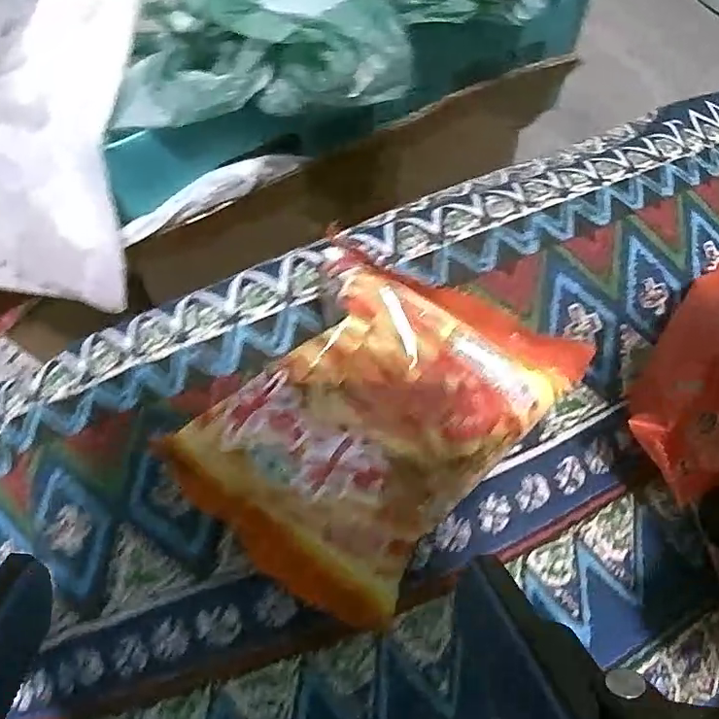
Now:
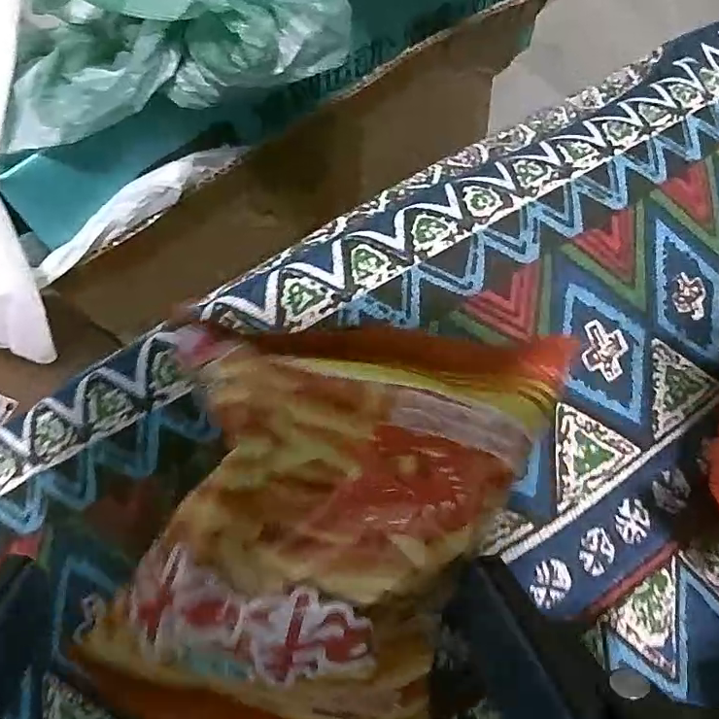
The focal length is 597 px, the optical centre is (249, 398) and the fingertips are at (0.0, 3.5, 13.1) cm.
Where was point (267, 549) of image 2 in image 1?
[339, 397]
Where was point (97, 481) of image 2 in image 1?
[186, 375]
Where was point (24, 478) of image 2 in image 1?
[124, 368]
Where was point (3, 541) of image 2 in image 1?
[98, 418]
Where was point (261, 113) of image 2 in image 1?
[323, 131]
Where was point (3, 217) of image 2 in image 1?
[101, 181]
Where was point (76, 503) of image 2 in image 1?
[167, 390]
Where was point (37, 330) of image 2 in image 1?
[113, 283]
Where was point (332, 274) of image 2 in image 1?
[384, 244]
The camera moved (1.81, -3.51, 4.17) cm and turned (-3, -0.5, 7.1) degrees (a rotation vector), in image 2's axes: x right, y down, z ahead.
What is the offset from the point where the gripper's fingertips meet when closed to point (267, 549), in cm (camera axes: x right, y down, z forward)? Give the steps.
In image 1: (339, 397)
Lens distortion: small
Without the rotation = (339, 397) rotated by (3, 0.5, -7.1) degrees = (342, 354)
Parallax in y = 354 - 549 = -195 px
Pixels from centre = 354 - 398 = -44 px
Depth = (focal length * move down - pixels from centre * move ahead) / parallax = (597 * (-3.51) - (-44) * 4.17) / (-195) = (-2095.47 - (-183.48)) / (-195) = -1911.99 / (-195) = 9.8 cm
Right of the camera = (x - centre x) * depth / focal length = (267 - 249) * 9.8 / 597 = 0.3 cm
Down from the camera = (y - centre y) * depth / focal length = (549 - 398) * 9.8 / 597 = 2.5 cm
From the fingertips = (right, down, depth) - fingertips = (0.3, 2.5, 9.8) - (0.0, 3.5, 13.1) = (0.3, -1.0, -3.3) cm
Between the fingers? maybe
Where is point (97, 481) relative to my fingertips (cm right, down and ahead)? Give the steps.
In image 1: (186, 375)
Lens distortion: small
Without the rotation = (186, 375) rotated by (3, 0.5, -7.1) degrees = (187, 351)
Parallax in y = 351 - 481 = -130 px
Pixels from centre = 351 - 398 = -47 px
Depth = (focal length * move down - pixels from centre * move ahead) / parallax = (597 * (-3.51) - (-47) * 4.17) / (-130) = (-2095.47 - (-195.99)) / (-130) = -1899.48 / (-130) = 14.6 cm
Right of the camera = (x - centre x) * depth / focal length = (97 - 249) * 14.6 / 597 = -3.7 cm
Down from the camera = (y - centre y) * depth / focal length = (481 - 398) * 14.6 / 597 = 2.0 cm
From the fingertips = (right, down, depth) - fingertips = (-3.7, 2.0, 14.6) - (0.0, 3.5, 13.1) = (-3.7, -1.5, 1.5) cm
Between the fingers? no
